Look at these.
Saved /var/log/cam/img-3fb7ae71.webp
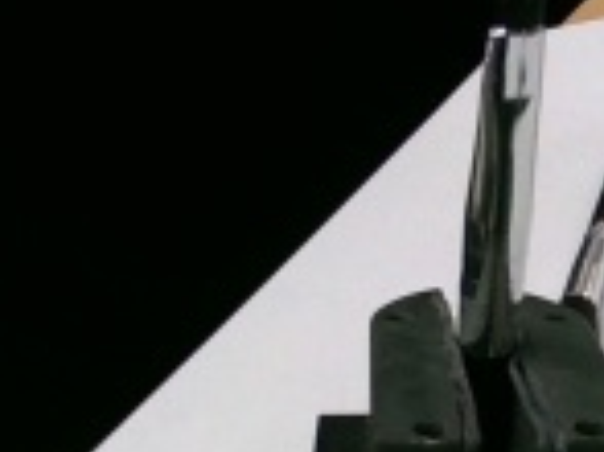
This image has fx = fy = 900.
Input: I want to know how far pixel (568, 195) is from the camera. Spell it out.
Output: forty-one centimetres
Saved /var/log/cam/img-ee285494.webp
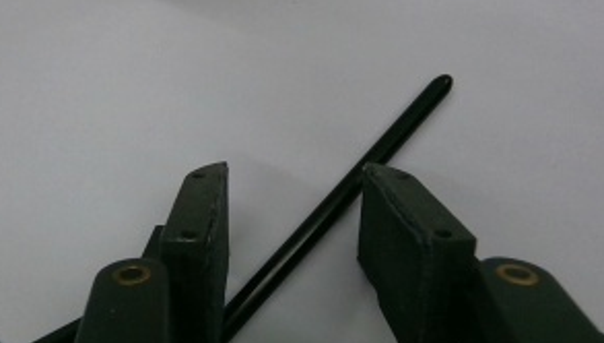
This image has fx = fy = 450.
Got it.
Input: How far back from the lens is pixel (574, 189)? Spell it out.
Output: twelve centimetres
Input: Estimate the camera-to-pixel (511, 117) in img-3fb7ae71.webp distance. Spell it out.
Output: nine centimetres
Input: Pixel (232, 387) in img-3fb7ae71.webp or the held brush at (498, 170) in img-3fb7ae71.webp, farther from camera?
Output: pixel (232, 387) in img-3fb7ae71.webp
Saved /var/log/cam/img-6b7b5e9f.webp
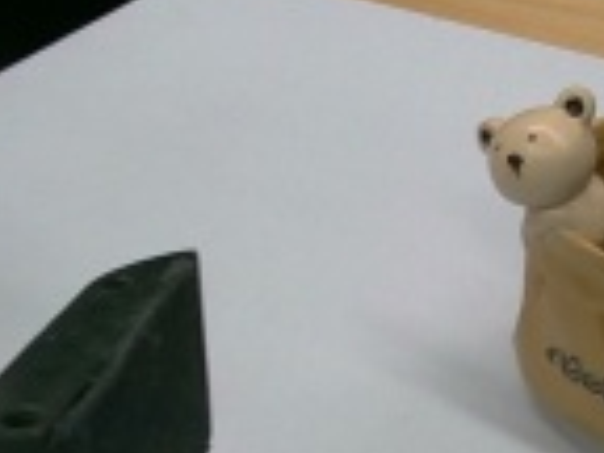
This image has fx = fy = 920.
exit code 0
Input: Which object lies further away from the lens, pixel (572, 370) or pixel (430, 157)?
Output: pixel (430, 157)
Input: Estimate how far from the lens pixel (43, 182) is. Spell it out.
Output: forty-five centimetres
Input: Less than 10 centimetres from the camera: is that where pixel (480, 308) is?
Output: no
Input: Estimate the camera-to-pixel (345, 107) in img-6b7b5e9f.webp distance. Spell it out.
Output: forty-five centimetres
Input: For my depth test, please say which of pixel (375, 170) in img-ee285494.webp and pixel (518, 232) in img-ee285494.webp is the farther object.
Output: pixel (518, 232) in img-ee285494.webp
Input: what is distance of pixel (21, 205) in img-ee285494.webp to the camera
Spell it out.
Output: eleven centimetres
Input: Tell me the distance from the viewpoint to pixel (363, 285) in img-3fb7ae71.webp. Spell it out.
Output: forty-seven centimetres
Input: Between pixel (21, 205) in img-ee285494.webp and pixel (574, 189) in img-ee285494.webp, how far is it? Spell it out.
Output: fourteen centimetres
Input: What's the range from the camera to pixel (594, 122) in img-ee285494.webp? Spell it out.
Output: thirteen centimetres
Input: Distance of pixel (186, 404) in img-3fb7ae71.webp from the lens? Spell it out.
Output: forty-nine centimetres
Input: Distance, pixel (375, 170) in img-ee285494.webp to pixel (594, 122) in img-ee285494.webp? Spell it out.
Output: eight centimetres
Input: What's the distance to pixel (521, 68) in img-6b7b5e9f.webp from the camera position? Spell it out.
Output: forty-three centimetres
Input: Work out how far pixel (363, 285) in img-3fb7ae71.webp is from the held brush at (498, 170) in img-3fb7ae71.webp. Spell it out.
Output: thirty-eight centimetres
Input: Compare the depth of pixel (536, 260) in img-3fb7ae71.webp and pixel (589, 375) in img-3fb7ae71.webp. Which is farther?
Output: pixel (536, 260) in img-3fb7ae71.webp
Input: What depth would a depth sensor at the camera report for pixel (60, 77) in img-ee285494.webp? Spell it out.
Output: twelve centimetres
